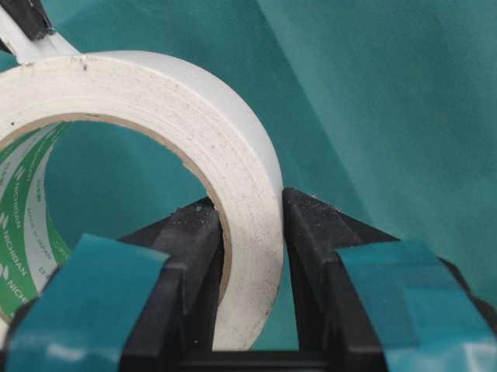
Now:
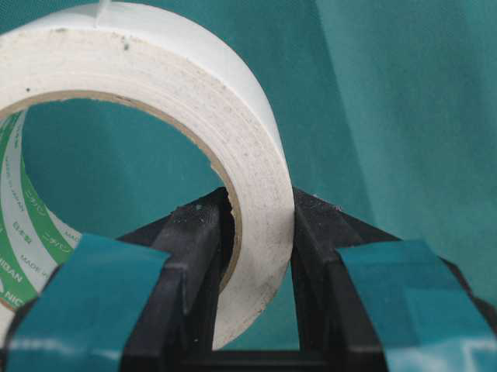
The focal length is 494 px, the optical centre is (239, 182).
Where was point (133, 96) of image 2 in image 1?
moved
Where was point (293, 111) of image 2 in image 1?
hidden
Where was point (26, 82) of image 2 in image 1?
moved
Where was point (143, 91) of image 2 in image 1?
moved
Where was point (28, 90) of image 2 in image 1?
moved
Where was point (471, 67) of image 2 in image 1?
[405, 83]
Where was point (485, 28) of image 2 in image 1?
[408, 44]
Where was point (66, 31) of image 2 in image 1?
moved
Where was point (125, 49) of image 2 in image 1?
moved
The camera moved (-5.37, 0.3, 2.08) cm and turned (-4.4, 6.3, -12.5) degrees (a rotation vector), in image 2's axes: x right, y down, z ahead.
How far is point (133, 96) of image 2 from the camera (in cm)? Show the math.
In image 1: it moved, so can't triangulate
Estimated depth ≈ 11.1 cm
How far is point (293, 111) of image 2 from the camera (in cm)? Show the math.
In image 1: hidden, so can't triangulate
Estimated depth ≈ 30.0 cm
